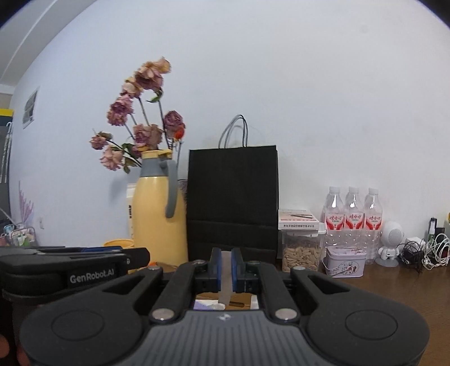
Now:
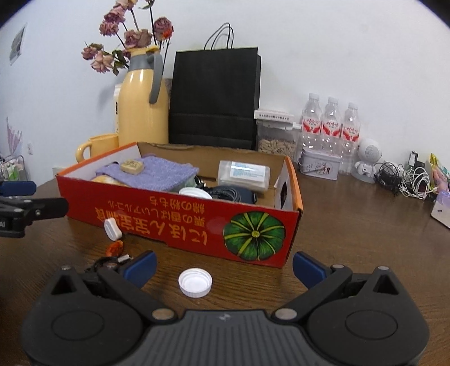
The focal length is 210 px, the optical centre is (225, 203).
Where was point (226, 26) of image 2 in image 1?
[239, 117]
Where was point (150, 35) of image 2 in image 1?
[161, 131]
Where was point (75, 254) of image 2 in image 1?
out of view
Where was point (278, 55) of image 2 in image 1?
[294, 146]
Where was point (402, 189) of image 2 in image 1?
[425, 262]
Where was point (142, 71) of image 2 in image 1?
[155, 178]
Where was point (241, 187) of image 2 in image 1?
hidden
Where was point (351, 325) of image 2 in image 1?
on the gripper
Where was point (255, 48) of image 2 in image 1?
[273, 146]
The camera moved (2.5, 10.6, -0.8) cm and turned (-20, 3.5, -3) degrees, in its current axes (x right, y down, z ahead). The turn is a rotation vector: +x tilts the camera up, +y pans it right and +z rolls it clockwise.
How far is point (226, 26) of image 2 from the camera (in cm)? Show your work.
Same point in image 1: (239, 117)
Lens distortion: too large to triangulate
Depth: about 50.3 cm
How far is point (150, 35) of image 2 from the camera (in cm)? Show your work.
Same point in image 1: (161, 131)
Lens distortion: too large to triangulate
Depth: about 42.1 cm
